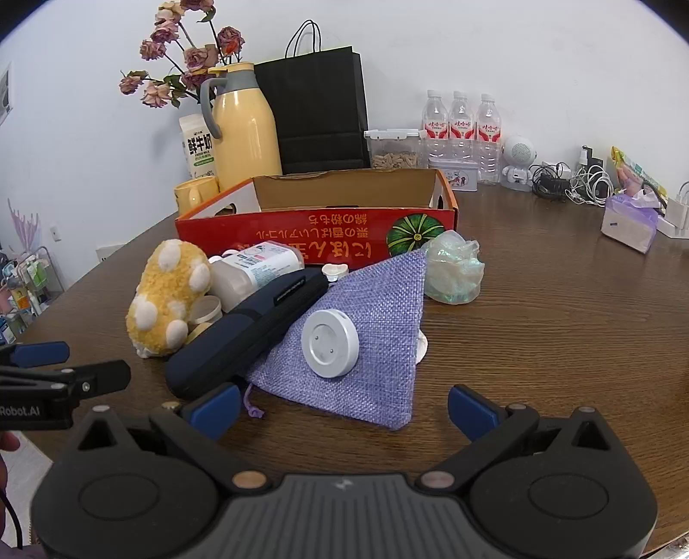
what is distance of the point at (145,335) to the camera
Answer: 217 mm
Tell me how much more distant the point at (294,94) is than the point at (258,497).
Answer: 539 mm
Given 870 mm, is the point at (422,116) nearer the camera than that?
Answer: yes
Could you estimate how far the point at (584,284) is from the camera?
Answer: 290 mm
